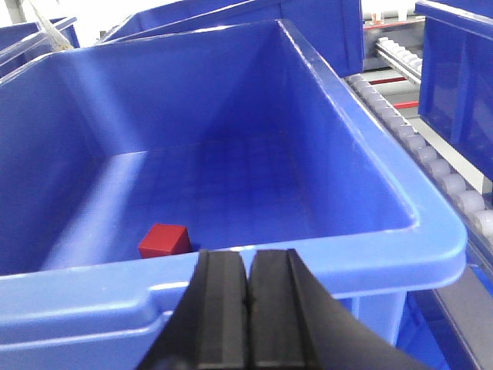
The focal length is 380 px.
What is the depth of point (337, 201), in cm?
29.2
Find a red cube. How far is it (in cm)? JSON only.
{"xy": [165, 239], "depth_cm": 36.6}
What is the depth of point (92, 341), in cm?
15.5
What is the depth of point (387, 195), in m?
0.185
